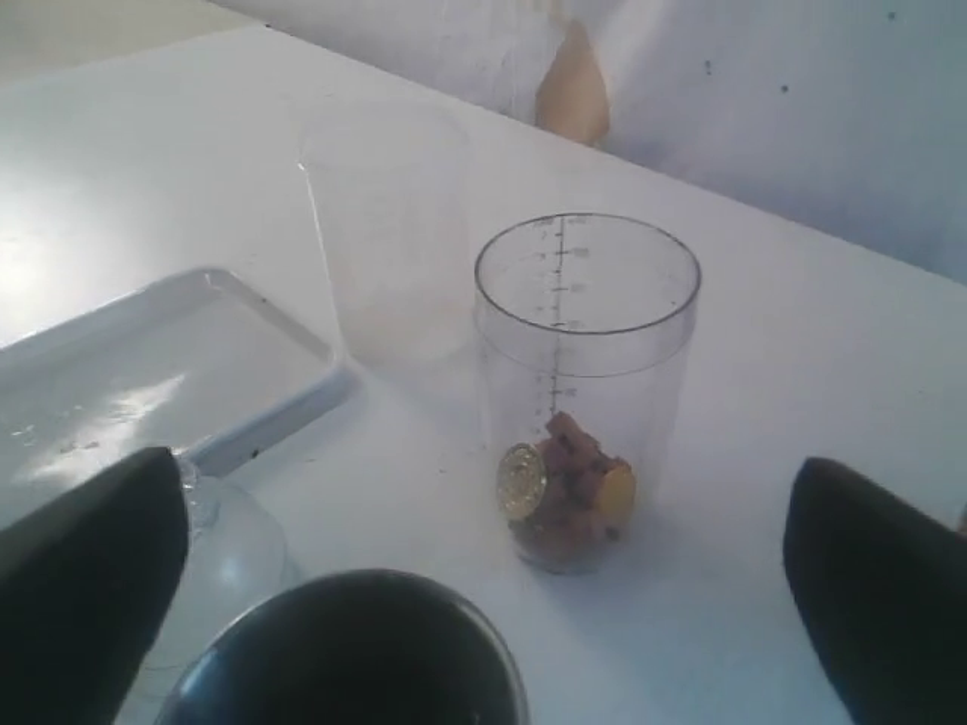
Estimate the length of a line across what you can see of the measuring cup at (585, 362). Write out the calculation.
True size: about 16.3 cm
Opposite edges: (579, 570), (590, 214)
Size in pixels = sqrt((590 - 579)^2 + (570 - 214)^2) = 356 px
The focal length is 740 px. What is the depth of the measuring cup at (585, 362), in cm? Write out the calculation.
Distance = focal length * true size / size in pixels = 740 * 16.3 / 356 = 33.9 cm
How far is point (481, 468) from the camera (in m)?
0.409
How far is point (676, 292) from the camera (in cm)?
29.7
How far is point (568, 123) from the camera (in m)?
0.782
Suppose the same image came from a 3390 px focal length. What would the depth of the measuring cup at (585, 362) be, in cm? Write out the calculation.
Distance = focal length * true size / size in pixels = 3390 * 16.3 / 356 = 155.2 cm
